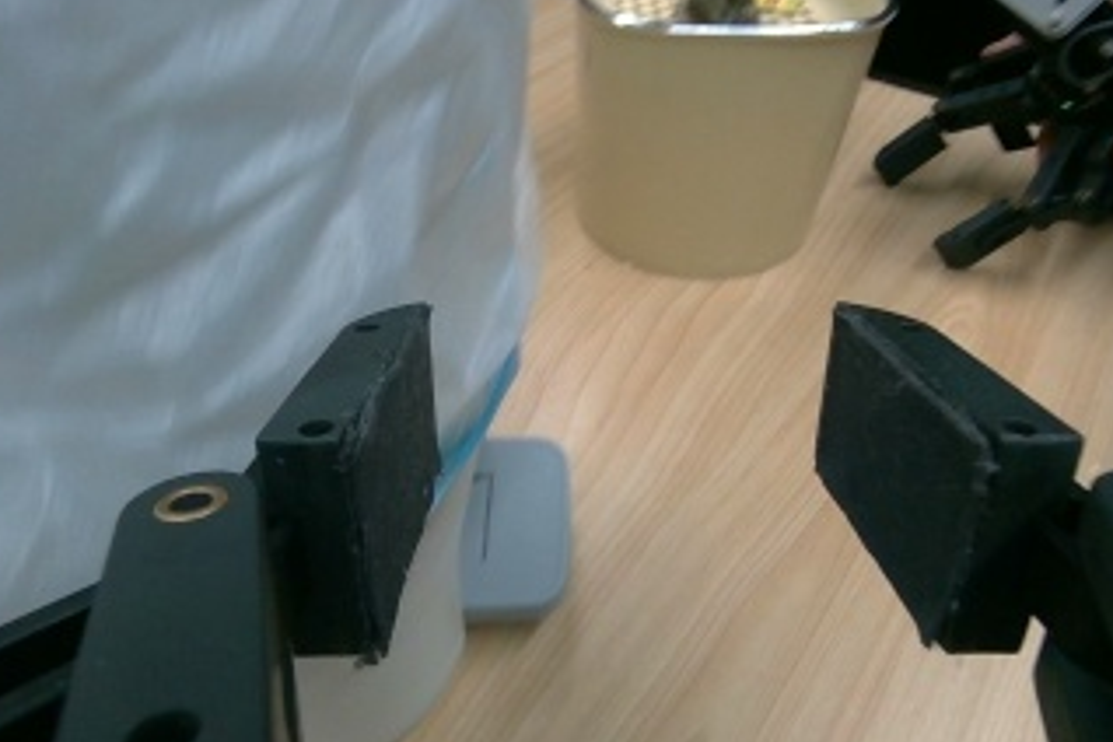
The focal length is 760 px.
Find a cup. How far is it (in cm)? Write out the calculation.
Pixel: (715, 99)
Edge pixels: (582, 120), (845, 120)
Span in the image = 845 - 582 = 263 px
Real span: about 12.3 cm
Depth = focal length * real span / span in the image = 760 * 12.3 / 263 = 35.5 cm
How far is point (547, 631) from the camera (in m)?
0.263
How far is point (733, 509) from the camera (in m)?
0.298
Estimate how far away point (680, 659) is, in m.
0.257
